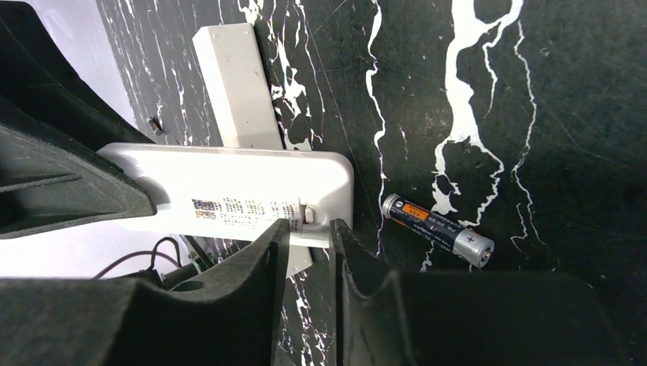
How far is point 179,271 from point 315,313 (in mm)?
350

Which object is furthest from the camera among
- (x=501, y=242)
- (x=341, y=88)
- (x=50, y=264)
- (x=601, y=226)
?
(x=50, y=264)

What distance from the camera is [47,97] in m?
0.17

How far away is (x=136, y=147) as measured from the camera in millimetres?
158

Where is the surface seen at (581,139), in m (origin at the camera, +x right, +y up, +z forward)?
(0.063, 0.012, 0.080)

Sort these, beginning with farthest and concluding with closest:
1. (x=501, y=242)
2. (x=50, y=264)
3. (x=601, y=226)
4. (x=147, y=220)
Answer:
(x=50, y=264)
(x=147, y=220)
(x=501, y=242)
(x=601, y=226)

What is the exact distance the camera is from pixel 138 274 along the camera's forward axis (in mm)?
492

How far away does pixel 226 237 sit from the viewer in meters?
0.17

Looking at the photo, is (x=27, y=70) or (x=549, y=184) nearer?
(x=549, y=184)

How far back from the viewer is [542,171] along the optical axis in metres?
0.09

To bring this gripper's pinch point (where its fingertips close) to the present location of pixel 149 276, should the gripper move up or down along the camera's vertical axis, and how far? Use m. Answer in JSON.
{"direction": "down", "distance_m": 0.116}

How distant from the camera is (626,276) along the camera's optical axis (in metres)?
0.08

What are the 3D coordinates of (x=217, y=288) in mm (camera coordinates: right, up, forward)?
(-23, -22, 70)

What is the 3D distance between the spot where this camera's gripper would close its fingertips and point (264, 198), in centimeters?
2.3

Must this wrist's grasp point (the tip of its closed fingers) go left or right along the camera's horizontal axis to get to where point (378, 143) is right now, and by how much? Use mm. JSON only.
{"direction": "right", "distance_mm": 30}

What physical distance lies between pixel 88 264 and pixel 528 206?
2.846 ft

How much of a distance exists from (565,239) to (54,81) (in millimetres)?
226

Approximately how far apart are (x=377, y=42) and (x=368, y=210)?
7.3 cm

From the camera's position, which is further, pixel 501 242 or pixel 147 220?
pixel 147 220

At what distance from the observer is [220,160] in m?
0.15

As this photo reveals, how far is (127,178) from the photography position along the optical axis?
0.505 feet

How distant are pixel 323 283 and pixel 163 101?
0.33 meters

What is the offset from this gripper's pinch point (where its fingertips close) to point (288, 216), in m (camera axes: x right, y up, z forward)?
(-0.008, 0.003, 0.004)

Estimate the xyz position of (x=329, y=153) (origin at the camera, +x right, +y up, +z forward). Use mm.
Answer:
(2, 15, 150)

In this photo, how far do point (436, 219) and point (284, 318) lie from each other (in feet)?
0.77

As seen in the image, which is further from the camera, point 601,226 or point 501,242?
point 501,242

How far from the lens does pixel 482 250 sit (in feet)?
0.34
